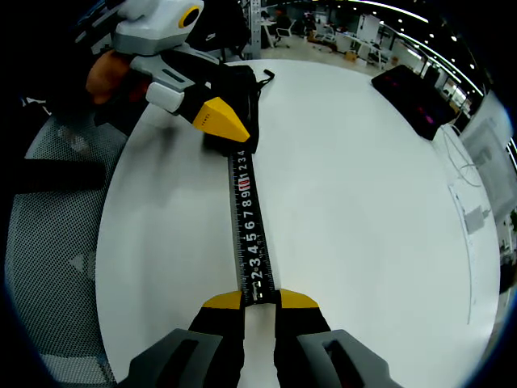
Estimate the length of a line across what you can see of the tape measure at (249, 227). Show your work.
Real size ≈ 2.2 cm
Edges: (234, 230), (262, 226)
Apparent size = √((262 − 234)² + (230 − 226)²) = 28 px
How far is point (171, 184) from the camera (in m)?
0.172
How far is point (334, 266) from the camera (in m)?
0.132
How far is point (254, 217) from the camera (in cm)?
12.9
